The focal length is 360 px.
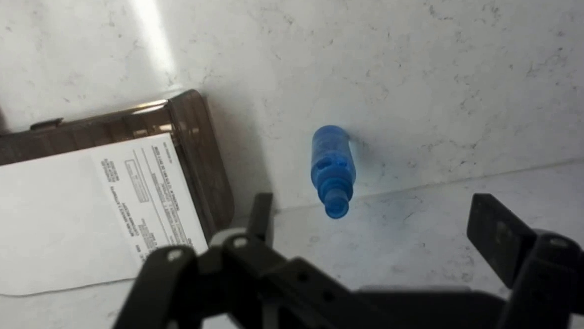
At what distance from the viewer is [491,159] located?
327 mm

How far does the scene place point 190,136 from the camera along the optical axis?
0.915ft

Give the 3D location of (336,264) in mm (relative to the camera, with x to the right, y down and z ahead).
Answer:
(32, 73, 265)

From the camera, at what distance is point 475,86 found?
0.993 ft

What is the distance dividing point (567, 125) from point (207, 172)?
0.310 m

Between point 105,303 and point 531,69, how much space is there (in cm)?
38.5

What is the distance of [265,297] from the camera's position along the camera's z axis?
95 millimetres

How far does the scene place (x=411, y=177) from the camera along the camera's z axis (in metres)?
0.340

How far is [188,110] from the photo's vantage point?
283 millimetres

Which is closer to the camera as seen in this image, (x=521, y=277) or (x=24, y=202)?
(x=521, y=277)

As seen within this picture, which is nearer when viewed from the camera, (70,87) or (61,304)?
(61,304)

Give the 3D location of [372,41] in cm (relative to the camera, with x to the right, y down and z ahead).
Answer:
(6.5, -10.0, 29.4)

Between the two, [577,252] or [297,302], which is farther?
[577,252]

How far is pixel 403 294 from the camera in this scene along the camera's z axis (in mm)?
94

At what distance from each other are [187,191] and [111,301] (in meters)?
0.104

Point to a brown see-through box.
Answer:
(200, 153)

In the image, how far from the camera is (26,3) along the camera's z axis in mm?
299

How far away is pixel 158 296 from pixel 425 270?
0.194 meters

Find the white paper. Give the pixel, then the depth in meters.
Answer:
(81, 215), 0.283 meters
